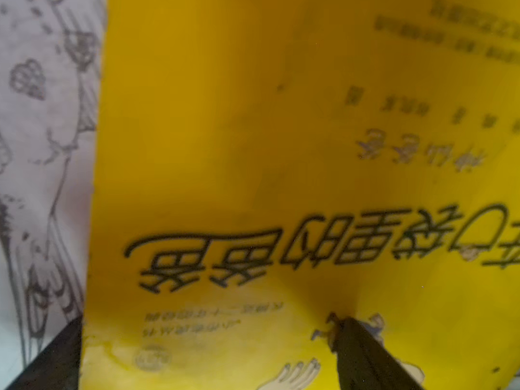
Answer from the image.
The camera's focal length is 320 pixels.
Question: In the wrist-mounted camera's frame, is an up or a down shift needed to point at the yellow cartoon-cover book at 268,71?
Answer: up

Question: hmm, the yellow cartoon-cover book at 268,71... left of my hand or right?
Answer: right

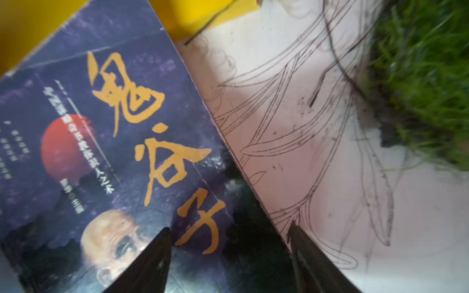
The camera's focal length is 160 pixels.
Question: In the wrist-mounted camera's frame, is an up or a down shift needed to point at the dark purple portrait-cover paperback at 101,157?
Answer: up

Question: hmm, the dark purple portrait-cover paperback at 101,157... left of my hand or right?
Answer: left

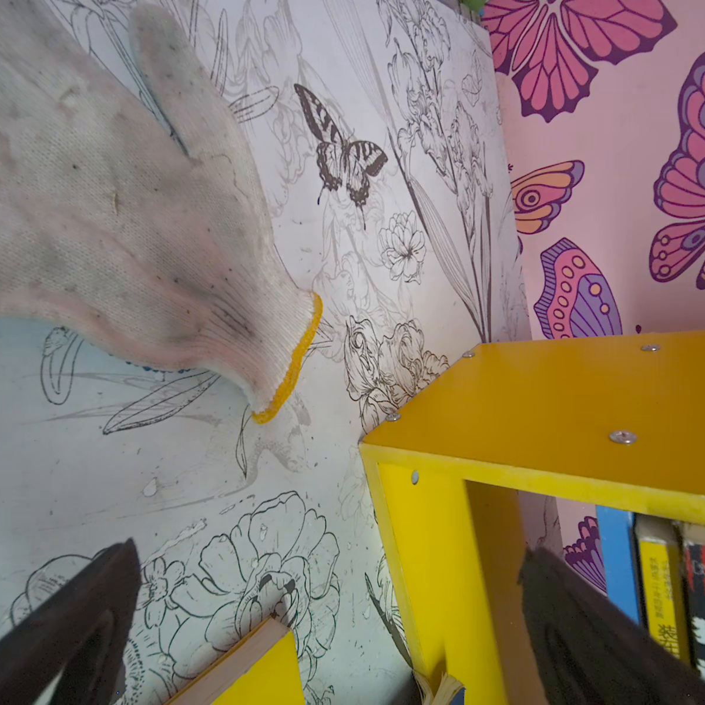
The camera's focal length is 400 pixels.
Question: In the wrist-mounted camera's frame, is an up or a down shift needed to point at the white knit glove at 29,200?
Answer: up

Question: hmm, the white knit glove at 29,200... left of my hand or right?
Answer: left

